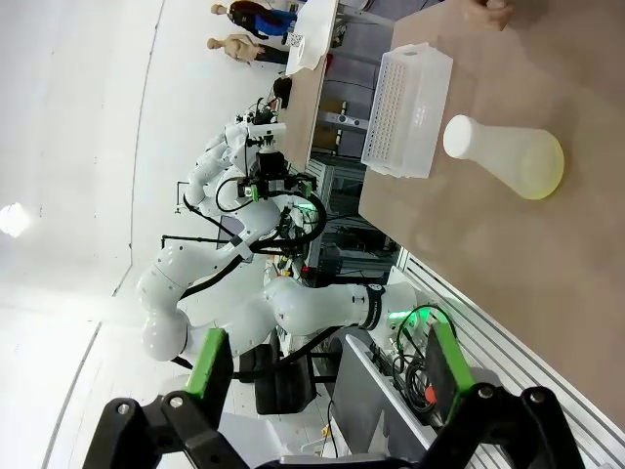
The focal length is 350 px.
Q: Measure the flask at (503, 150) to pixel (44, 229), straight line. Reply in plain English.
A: Around 5.47 m.
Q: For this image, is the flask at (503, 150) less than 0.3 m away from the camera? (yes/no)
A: no
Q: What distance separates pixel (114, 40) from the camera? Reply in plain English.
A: Somewhere near 3.61 m.
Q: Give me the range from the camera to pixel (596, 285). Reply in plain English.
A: 0.33 m.
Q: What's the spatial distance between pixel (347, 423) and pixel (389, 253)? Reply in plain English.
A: I get 1.48 m.
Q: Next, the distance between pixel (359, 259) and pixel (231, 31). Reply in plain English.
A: I'd say 3.66 m.
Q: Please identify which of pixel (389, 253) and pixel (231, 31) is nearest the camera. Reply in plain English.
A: Pixel (389, 253) is nearer the lens.
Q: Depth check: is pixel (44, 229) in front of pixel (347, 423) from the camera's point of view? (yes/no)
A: no
